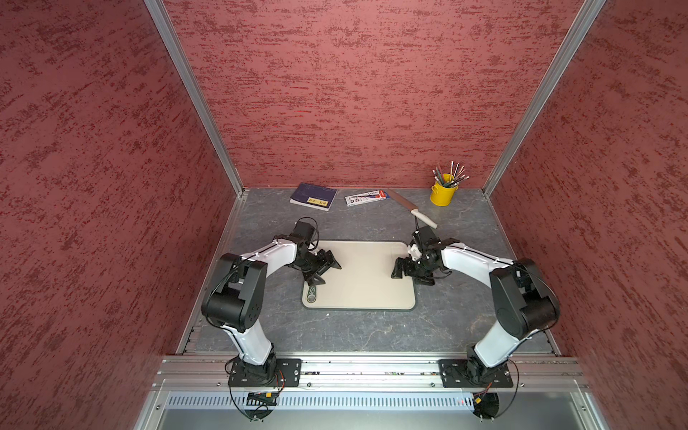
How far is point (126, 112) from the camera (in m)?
0.643
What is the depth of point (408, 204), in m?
1.184
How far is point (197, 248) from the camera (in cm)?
94.7
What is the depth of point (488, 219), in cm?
113.7
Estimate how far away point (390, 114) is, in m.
0.969
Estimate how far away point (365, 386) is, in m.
0.747
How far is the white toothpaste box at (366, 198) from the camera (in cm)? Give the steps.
Endpoints: (345, 202), (387, 193)
True size ~ 20.5 cm
Size in the image = sqrt((387 - 345)**2 + (202 - 193)**2) = 43 px
Focal length ~ 260 px
Distance = focal length * true size / size in the image = 260 * 20.5 / 43 = 124.0 cm
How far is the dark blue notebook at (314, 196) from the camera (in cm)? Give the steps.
Endpoints: (295, 191), (333, 201)
True size ~ 18.7 cm
Size in the image = sqrt((333 - 295)**2 + (201 - 191)**2) = 39 px
Distance = focal length * true size / size in the image = 260 * 18.7 / 39 = 124.7 cm
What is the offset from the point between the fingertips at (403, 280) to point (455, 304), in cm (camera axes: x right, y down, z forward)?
17.2, 7.6, -3.2
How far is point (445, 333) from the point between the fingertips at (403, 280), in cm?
20.9
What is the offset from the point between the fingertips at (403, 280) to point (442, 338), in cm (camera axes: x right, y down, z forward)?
10.5, 15.8, -10.2
